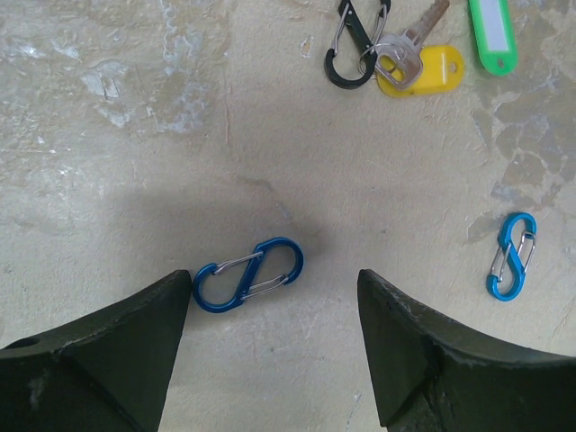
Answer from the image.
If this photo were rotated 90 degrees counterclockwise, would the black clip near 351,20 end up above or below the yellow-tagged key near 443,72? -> below
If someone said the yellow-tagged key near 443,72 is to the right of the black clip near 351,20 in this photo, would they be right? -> yes
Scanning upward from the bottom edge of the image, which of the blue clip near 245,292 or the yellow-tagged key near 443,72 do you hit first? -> the blue clip
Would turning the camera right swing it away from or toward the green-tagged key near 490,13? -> toward
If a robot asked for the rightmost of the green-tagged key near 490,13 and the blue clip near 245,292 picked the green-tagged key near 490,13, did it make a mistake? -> no
